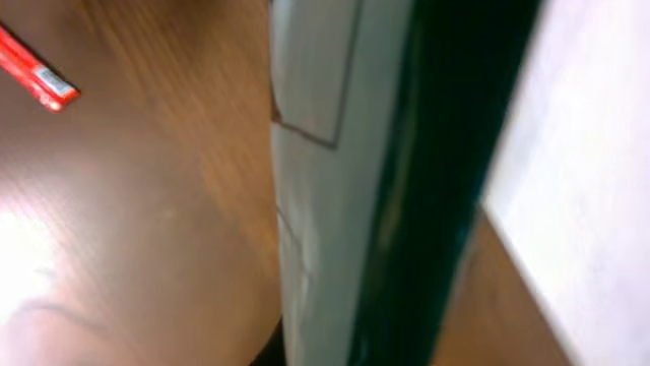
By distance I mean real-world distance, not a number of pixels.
pixel (211, 83) to pixel (556, 193) straight line - 488 millimetres
distance camera to pixel (556, 193) - 449 millimetres
pixel (172, 188) depth estimate - 403 millimetres
pixel (581, 279)/pixel (139, 57) closer to camera - Pixel (139, 57)
